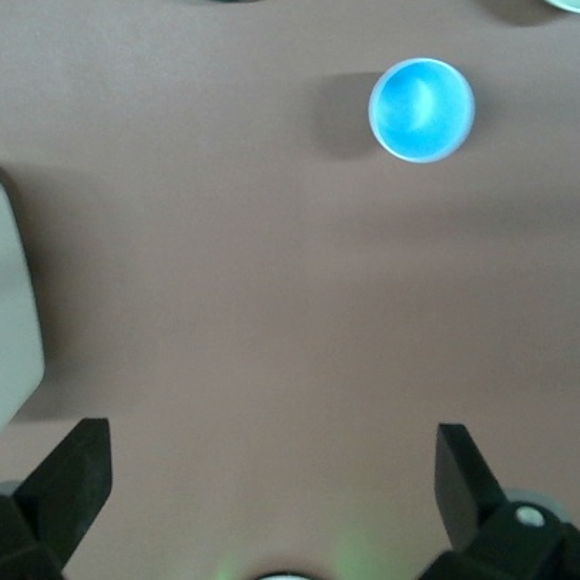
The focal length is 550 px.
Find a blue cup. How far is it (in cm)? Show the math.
Pixel: (421, 103)
Edges: (369, 111), (473, 111)
Size in pixels = 473 − 369 = 104 px
True size ≈ 8.5 cm
Depth = focal length × true size ÷ size in pixels = 550 × 8.5 ÷ 104 = 45.0 cm
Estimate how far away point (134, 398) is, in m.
0.59
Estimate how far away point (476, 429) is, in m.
0.61
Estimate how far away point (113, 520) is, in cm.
64.1
